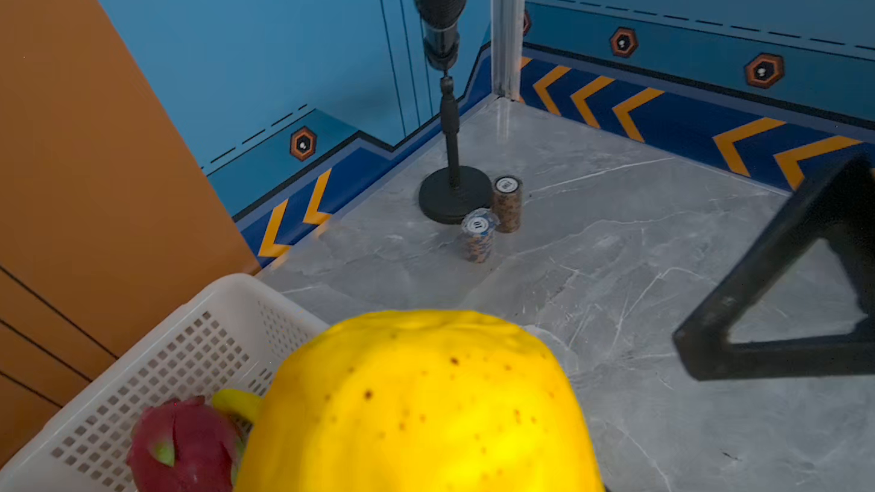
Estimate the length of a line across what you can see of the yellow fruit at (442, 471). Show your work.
Real size ≈ 6.2 cm
Edges: (240, 471), (598, 471)
Apparent size = 598 - 240 = 358 px
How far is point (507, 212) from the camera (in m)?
0.539
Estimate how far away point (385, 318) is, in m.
0.086
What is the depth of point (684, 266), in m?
0.495
